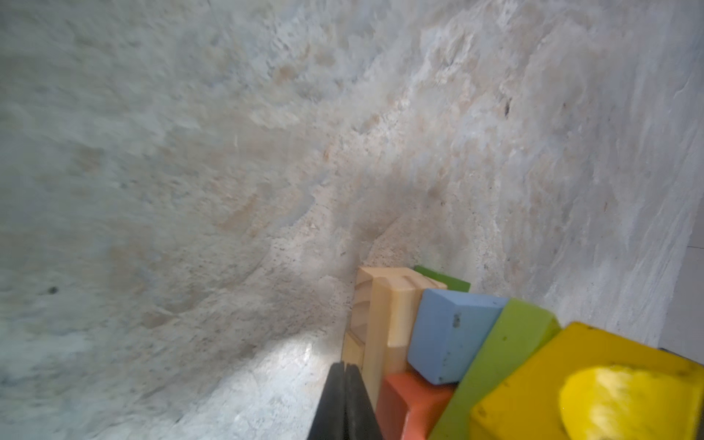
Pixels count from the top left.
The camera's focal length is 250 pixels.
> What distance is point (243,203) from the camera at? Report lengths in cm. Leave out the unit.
9.2
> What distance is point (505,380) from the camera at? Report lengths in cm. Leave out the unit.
7.6
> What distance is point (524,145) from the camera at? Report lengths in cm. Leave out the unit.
16.4
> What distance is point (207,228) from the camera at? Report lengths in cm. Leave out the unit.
8.8
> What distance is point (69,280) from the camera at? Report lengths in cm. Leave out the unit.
7.4
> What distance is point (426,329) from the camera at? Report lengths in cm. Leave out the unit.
9.3
